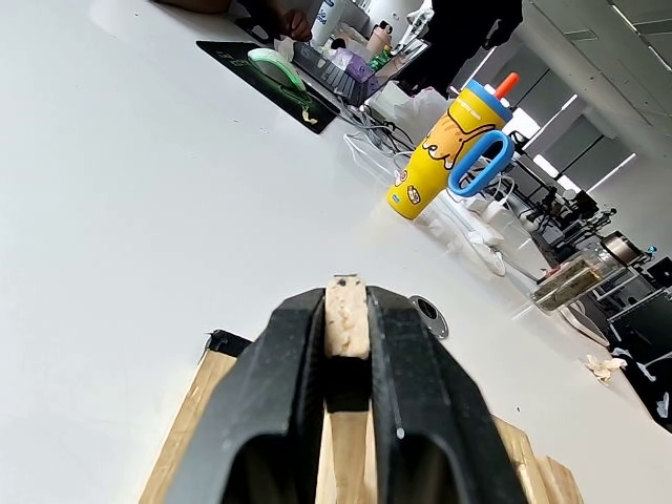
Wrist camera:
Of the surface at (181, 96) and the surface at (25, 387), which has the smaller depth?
The surface at (25, 387).
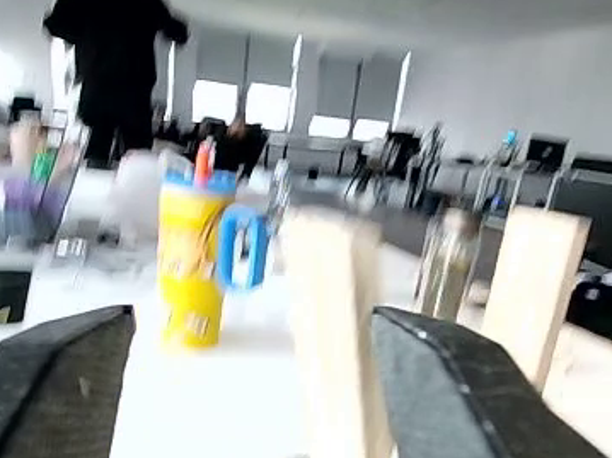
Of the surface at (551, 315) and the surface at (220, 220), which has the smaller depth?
The surface at (551, 315).
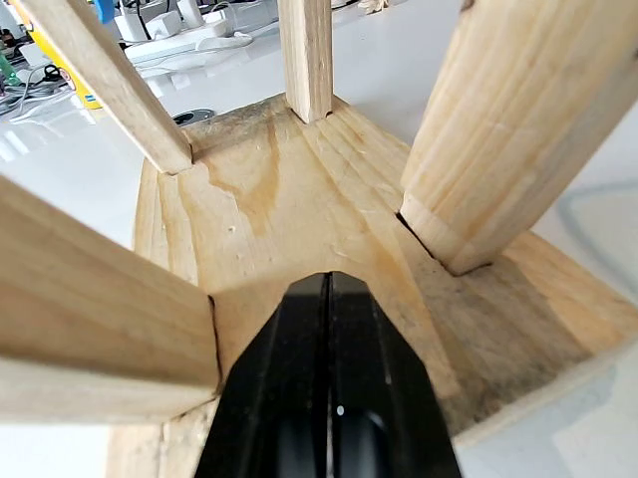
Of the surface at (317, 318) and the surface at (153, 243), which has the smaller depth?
The surface at (317, 318).
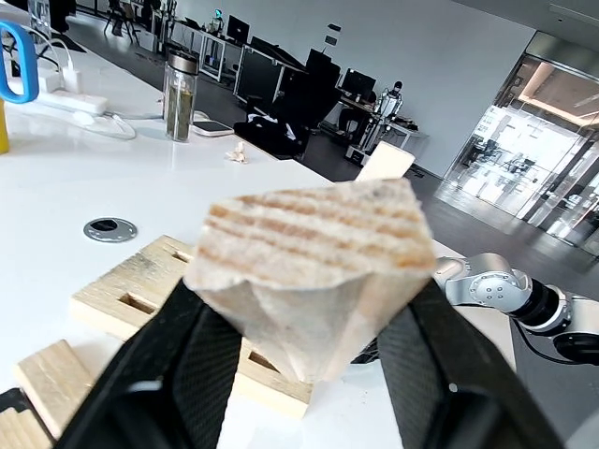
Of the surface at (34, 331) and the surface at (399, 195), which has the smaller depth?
The surface at (399, 195).
